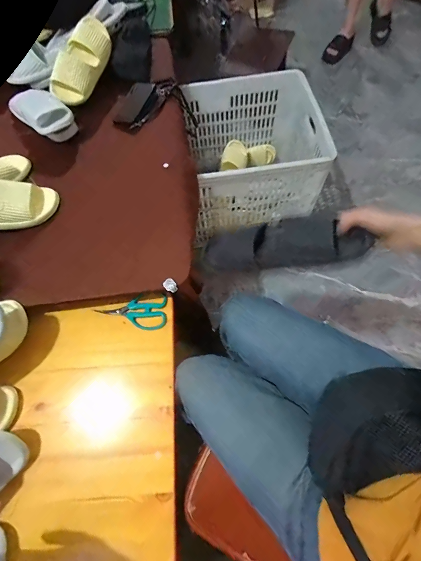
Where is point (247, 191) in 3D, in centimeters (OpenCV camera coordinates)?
(12.8, -30.7, 97.8)

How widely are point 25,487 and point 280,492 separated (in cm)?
44.2

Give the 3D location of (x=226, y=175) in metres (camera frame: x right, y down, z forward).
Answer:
(0.053, -0.344, 0.934)

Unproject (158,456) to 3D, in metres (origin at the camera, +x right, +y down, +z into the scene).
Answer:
(-0.094, 0.317, 0.511)

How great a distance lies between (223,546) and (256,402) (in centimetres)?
24.5

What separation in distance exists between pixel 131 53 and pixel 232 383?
1121 millimetres

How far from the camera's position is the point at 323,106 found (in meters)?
1.492

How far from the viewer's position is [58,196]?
71.6cm

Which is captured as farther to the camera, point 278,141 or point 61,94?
point 278,141

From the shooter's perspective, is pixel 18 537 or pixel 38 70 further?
pixel 38 70

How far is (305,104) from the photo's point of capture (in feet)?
3.839

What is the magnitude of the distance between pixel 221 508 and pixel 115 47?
1293mm

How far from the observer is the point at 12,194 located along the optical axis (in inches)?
26.50

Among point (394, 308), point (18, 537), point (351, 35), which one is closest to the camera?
point (18, 537)

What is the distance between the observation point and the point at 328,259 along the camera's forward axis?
0.438 metres

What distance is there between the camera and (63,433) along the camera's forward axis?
1.745 feet

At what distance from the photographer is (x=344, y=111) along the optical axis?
155.3cm

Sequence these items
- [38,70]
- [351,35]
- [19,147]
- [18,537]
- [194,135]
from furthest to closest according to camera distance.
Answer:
[351,35] → [194,135] → [38,70] → [19,147] → [18,537]

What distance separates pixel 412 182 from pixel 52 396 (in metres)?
1.690

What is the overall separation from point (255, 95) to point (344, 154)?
0.565m

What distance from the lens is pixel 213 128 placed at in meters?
1.269

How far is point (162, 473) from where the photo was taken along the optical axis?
0.502 m

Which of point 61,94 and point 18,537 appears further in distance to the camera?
point 61,94
